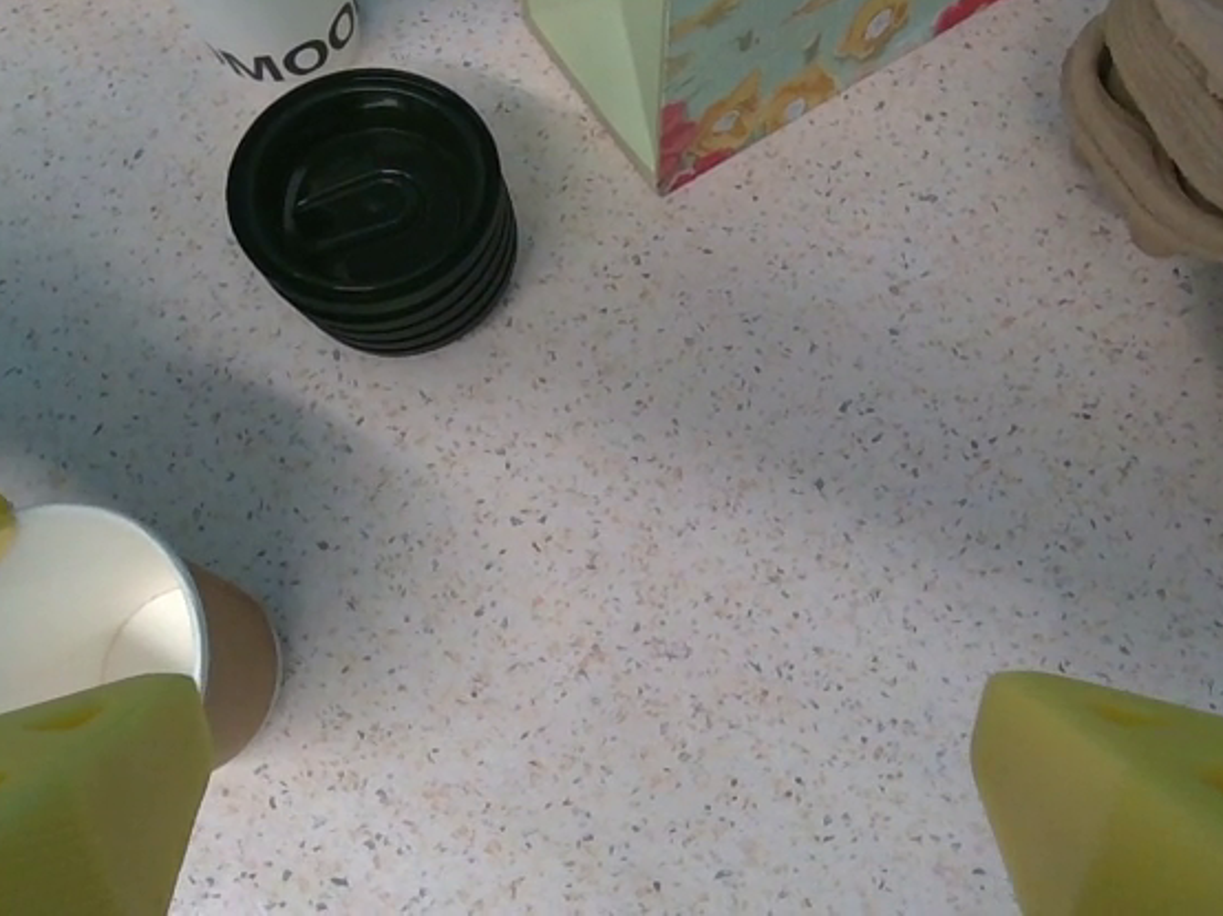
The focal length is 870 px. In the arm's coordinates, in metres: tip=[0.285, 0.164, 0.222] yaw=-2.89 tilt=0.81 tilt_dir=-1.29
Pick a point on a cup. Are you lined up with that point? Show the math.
Cup: pixel (89, 579)
Going straight down, the gripper lands at: (609, 714)
Gap right in the image ≈ -0.158 m
Gap up in the image ≈ 0.040 m
Image right, in the arm's axes = (cos(yaw), sin(yaw)) = (cos(-2.89), sin(-2.89)) = (-0.969, -0.249)
Image up, in the arm's axes = (-sin(yaw), cos(yaw)) = (0.249, -0.969)
Move = gap right × image right + gap up × image up = -0.158 × (-0.969, -0.249) + 0.040 × (0.249, -0.969) = (0.163, 0.001) m
New position = tip + move = (0.285, 0.164) + (0.163, 0.001) = (0.448, 0.165) m
Length of the move = √(0.163² + 0.001²) = 0.163 m
Lined up (within 0.02 m)? 0.163 ≥ 0.02, so no
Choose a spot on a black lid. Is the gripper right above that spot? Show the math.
Black lid: pixel (367, 197)
Going straight down, the gripper lands at: (609, 714)
Gap right in the image ≈ -0.080 m
Gap up in the image ≈ 0.170 m
Image right, in the arm's axes = (cos(yaw), sin(yaw)) = (cos(-2.89), sin(-2.89)) = (-0.969, -0.249)
Image up, in the arm's axes = (-sin(yaw), cos(yaw)) = (0.249, -0.969)
Move = gap right × image right + gap up × image up = -0.080 × (-0.969, -0.249) + 0.170 × (0.249, -0.969) = (0.120, -0.145) m
New position = tip + move = (0.285, 0.164) + (0.120, -0.145) = (0.405, 0.019) m
Length of the move = √(0.120² + (-0.145)²) = 0.188 m
Lined up (within 0.02 m)? 0.188 ≥ 0.02, so no
